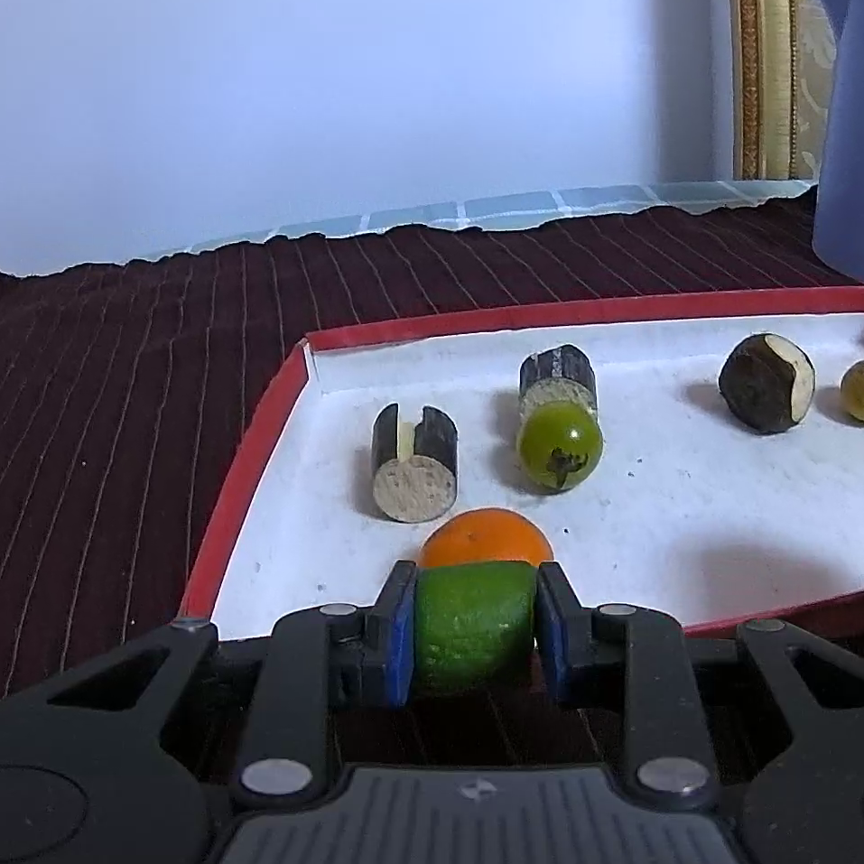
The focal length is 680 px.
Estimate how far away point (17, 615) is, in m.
0.221
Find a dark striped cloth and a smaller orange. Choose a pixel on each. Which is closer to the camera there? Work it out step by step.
Dark striped cloth: pixel (60, 394), depth ≈ 37.6 cm
Smaller orange: pixel (484, 538), depth ≈ 19.8 cm
Compare the depths: 19.8 < 37.6
Closer: smaller orange
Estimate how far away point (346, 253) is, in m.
0.519
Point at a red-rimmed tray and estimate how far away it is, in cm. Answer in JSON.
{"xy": [254, 475], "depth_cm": 25.0}
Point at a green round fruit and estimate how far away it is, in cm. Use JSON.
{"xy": [561, 448], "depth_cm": 24.5}
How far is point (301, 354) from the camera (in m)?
0.311
